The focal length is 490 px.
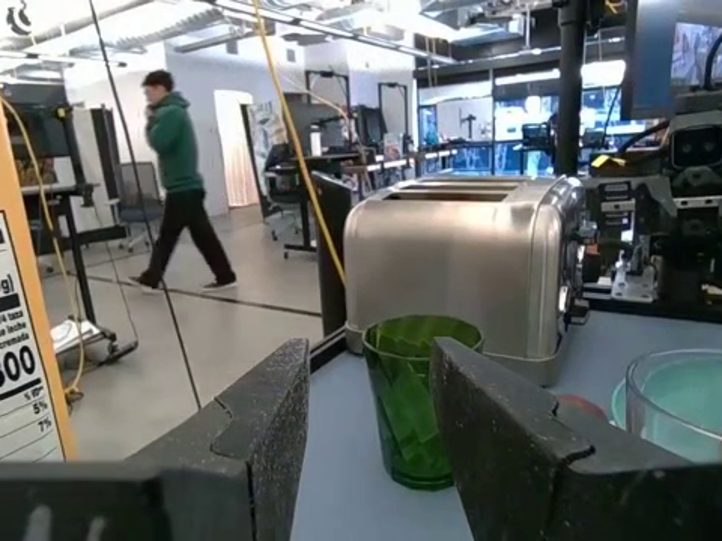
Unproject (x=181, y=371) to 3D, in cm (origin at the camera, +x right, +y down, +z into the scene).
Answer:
(-101.8, 57.5, 270.1)

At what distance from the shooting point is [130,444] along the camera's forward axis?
202.2 cm

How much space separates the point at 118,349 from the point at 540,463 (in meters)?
3.389

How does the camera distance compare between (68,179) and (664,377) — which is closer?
(664,377)

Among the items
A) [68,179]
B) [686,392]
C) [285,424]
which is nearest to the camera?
[285,424]

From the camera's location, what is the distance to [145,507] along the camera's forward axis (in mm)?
35

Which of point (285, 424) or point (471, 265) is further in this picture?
point (471, 265)

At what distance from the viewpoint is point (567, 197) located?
22.41 inches

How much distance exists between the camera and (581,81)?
3.689 feet

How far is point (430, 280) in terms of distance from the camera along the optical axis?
54.7 cm

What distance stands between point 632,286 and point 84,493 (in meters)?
0.865

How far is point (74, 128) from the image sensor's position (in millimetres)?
2547

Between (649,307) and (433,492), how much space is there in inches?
19.72

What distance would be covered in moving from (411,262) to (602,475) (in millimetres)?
501

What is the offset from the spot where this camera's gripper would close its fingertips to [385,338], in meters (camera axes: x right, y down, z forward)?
(0.015, 0.035, 0.281)

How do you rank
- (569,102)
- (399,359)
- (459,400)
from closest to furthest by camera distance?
(459,400)
(399,359)
(569,102)

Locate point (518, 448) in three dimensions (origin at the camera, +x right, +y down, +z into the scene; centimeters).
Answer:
(2.2, 2.5, 7.0)

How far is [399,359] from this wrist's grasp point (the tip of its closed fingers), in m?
0.234

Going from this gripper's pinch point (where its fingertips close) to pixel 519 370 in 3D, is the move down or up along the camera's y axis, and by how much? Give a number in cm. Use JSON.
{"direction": "down", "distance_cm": 8.6}

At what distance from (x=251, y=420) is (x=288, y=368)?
0.061 ft

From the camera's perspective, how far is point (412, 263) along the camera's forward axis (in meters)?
0.551

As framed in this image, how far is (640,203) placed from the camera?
530 mm

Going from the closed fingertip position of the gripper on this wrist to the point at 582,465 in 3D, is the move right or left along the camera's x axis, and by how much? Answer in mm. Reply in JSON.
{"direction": "right", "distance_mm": 21}

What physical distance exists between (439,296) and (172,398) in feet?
7.242

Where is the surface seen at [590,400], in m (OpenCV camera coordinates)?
(0.228, 0.130, 0.493)

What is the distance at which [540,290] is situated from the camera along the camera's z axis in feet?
1.649
